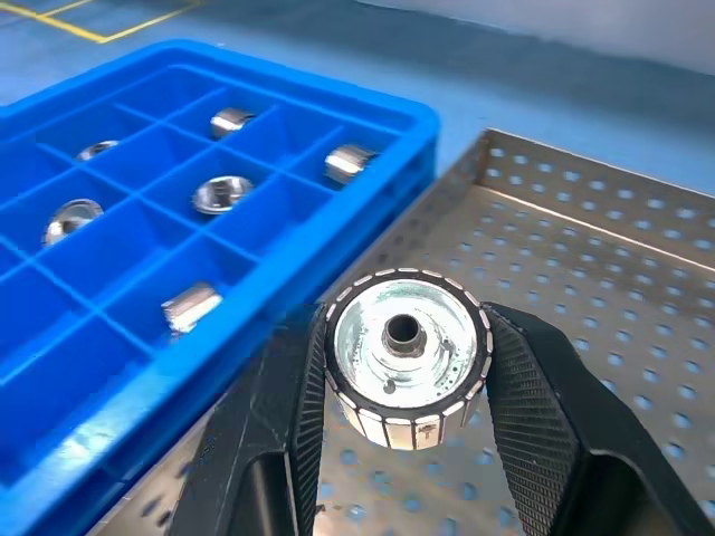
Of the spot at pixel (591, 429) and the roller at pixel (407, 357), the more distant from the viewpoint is the roller at pixel (407, 357).
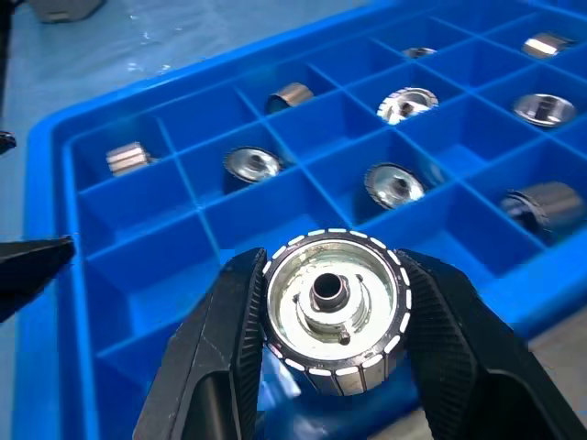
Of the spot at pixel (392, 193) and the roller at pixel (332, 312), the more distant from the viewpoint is the spot at pixel (392, 193).
